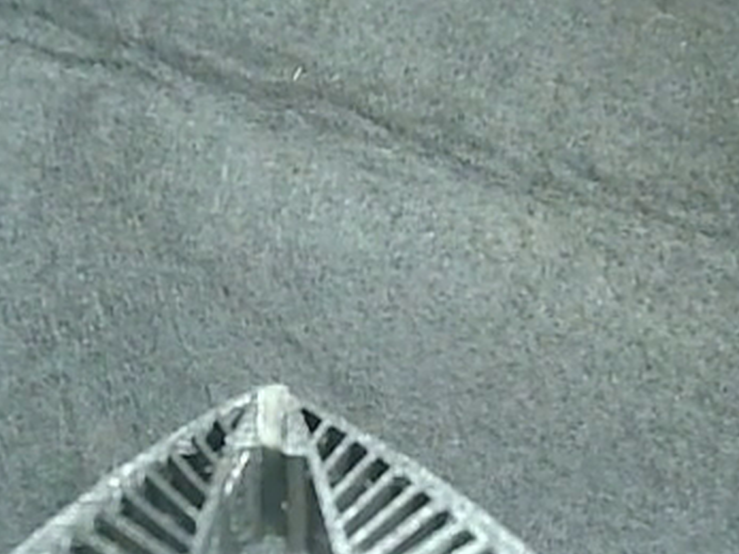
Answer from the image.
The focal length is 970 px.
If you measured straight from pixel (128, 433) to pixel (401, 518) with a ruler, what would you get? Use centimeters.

7.2

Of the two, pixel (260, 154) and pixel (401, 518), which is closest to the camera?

pixel (401, 518)

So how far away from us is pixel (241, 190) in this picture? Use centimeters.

17.8

